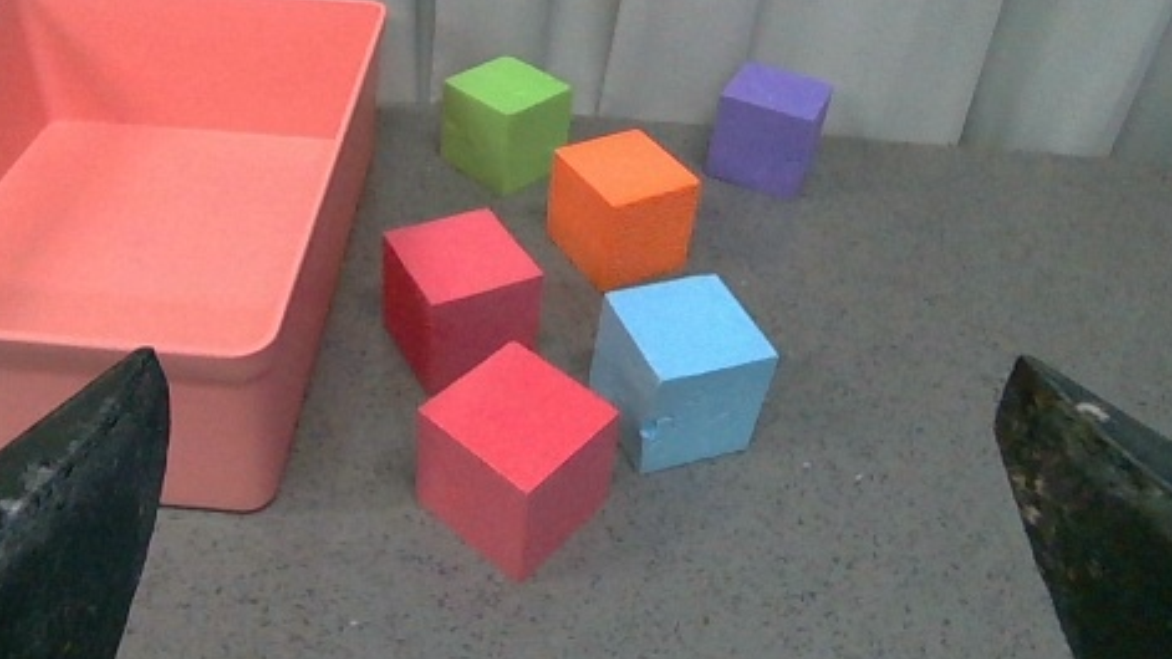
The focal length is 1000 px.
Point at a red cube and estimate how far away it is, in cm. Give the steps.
Location: (516, 438)
Endpoints: (452, 526), (573, 381)
Size in pixels = √((573 − 452)² + (526 − 381)²) = 189 px
True size ≈ 7.8 cm
Distance from the camera = focal length × true size / size in pixels = 1000 × 7.8 / 189 = 41.3 cm
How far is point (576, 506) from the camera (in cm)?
41.0
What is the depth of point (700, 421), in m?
0.441
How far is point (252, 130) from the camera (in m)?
0.680
